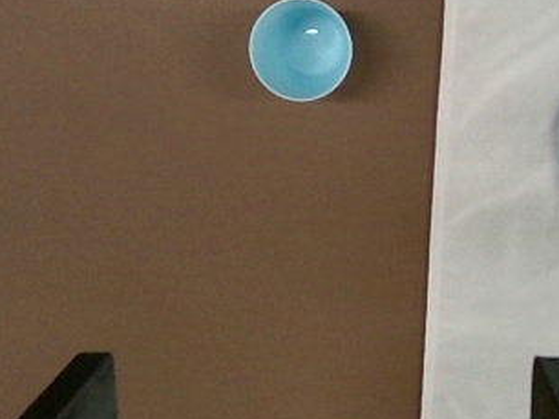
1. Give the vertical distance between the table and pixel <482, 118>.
about 0 millimetres
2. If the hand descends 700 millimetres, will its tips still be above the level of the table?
no
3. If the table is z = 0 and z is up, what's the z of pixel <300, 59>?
about 17 millimetres
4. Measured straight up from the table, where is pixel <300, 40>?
about 17 millimetres
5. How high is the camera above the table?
about 606 millimetres
